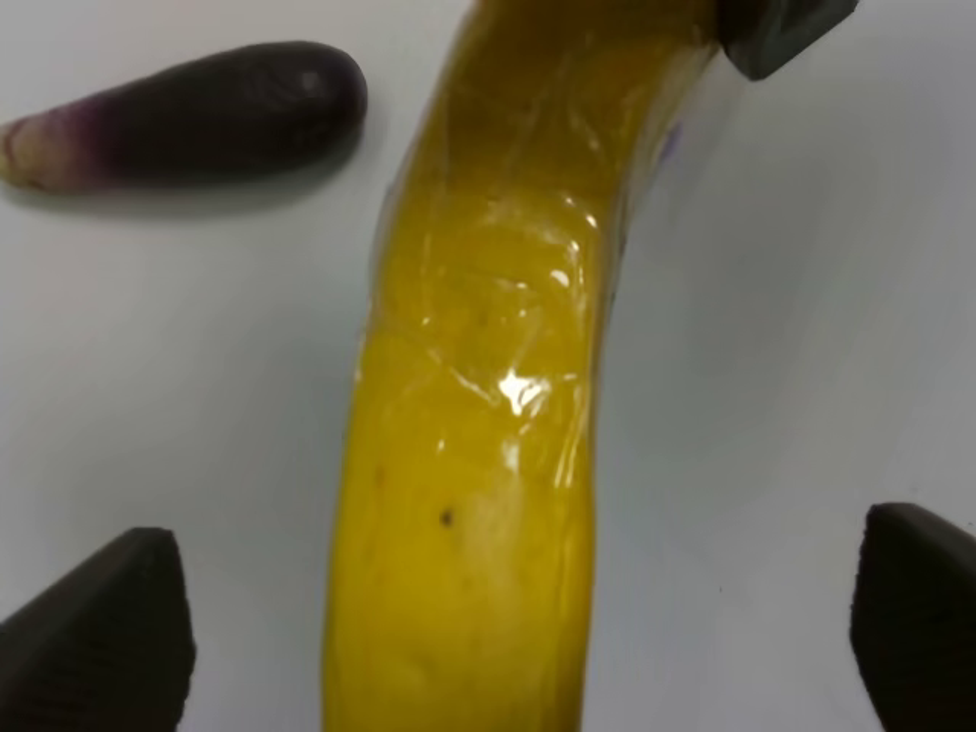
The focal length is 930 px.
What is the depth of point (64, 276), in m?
0.36
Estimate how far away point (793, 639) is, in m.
0.32
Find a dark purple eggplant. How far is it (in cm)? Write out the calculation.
Location: (200, 115)
Opposite edges: (170, 69), (194, 187)
Apparent size = √((194 - 170)² + (187 - 69)²) = 120 px
True size ≈ 4.0 cm
Distance = focal length × true size / apparent size = 930 × 4.0 / 120 = 31.0 cm
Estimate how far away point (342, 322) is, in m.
0.35
